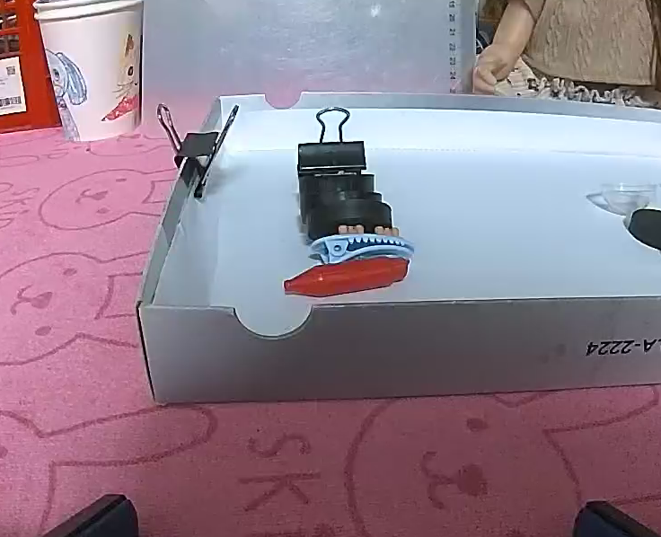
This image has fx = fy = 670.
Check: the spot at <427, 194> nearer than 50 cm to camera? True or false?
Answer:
True
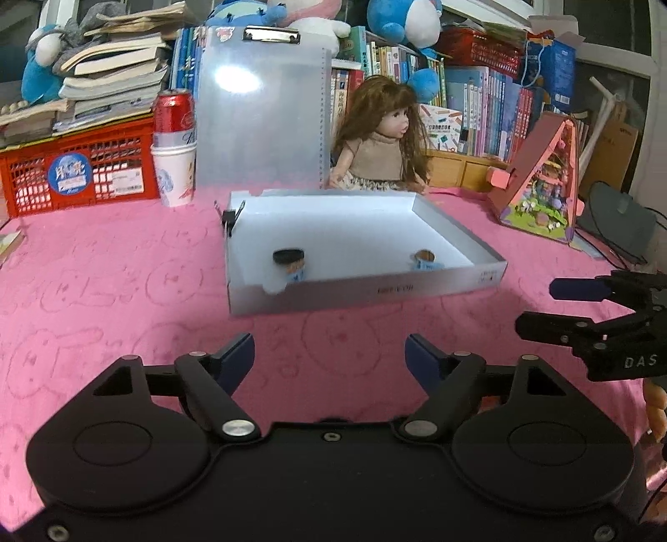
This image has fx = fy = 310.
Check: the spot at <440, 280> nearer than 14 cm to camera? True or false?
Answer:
False
